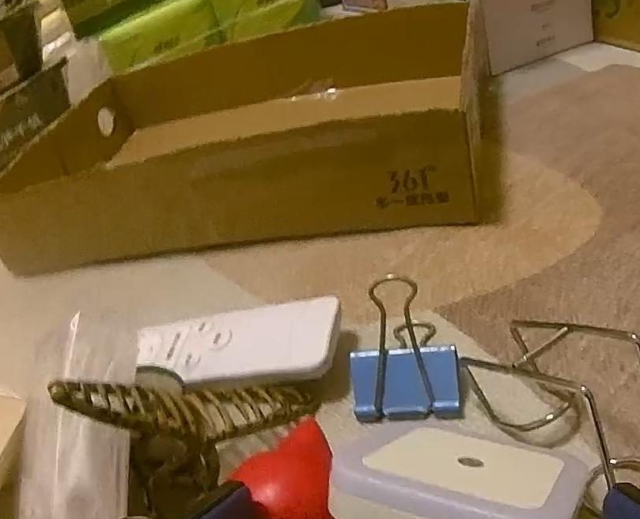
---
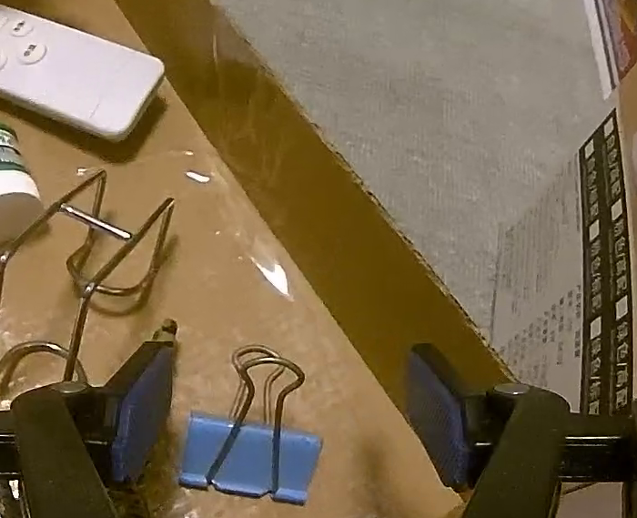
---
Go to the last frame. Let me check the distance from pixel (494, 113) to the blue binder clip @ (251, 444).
20.7 centimeters
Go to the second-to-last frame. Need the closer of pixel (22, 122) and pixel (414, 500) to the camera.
Pixel (414, 500)
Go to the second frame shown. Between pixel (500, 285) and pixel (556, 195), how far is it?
4.7 centimeters
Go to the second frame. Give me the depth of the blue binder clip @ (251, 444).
21.0 centimeters
